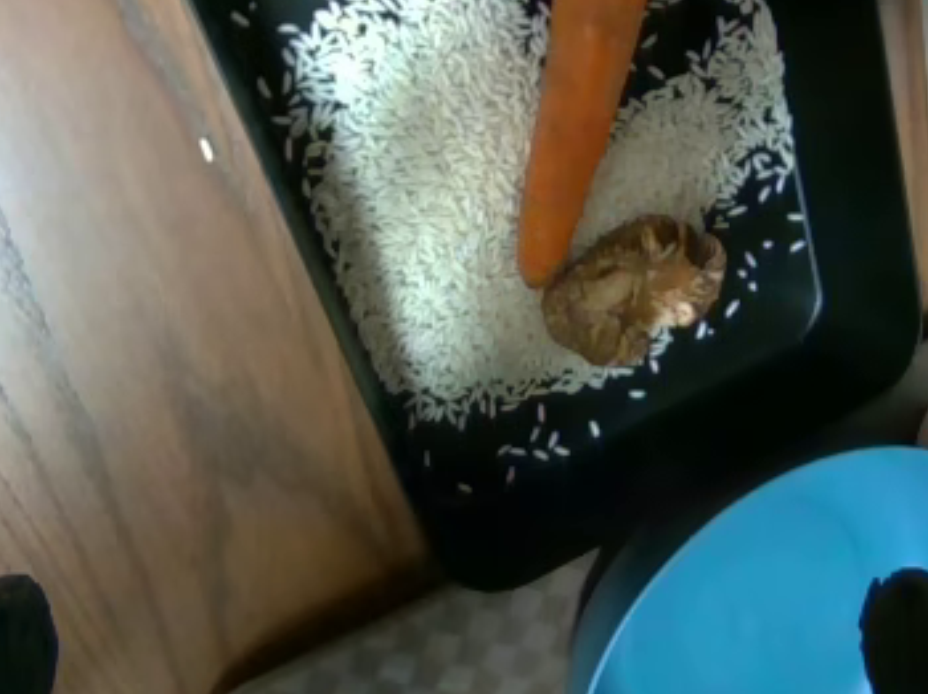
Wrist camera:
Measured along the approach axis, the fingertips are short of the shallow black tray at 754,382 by 21.2 cm.
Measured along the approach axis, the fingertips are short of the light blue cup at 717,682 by 19.4 cm.
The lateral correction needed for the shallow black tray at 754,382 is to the right.
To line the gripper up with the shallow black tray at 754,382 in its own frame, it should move 11.1 cm right and 9.4 cm down.
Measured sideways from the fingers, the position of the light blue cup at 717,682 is 11.1 cm right.
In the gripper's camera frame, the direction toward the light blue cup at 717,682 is down.
